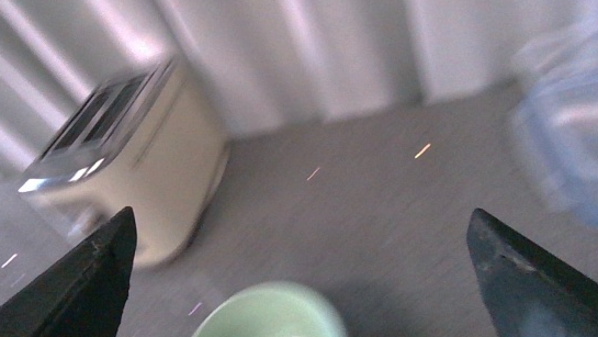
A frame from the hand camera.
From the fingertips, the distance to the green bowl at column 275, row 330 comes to 347 mm.
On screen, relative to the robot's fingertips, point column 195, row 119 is higher.
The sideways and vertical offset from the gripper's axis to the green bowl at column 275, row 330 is 8 mm to the right and 300 mm down.
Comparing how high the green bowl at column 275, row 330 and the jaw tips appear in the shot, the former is lower.
